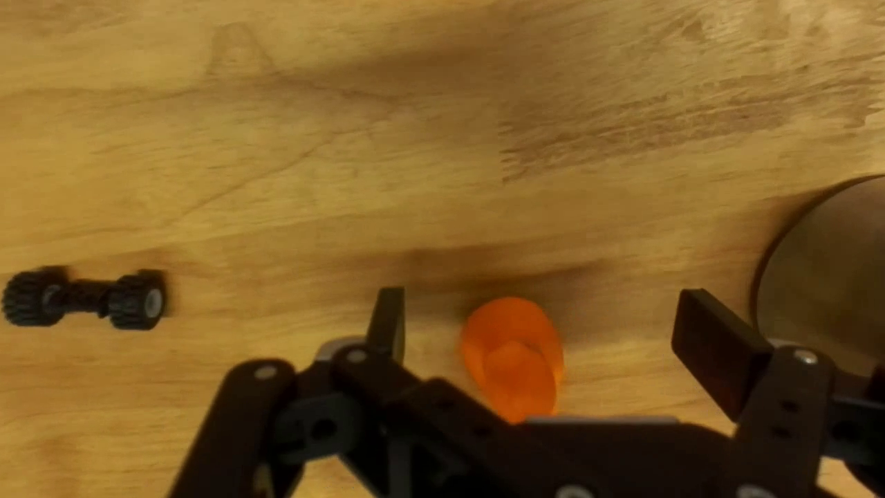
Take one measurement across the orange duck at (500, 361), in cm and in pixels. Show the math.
True size ≈ 3.7 cm
Opposite edges: (466, 371), (562, 346)
Apparent size = √((562 - 466)² + (371 - 346)²) = 99 px
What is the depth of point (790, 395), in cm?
9.4
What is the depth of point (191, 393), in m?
0.218
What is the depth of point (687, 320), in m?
0.152
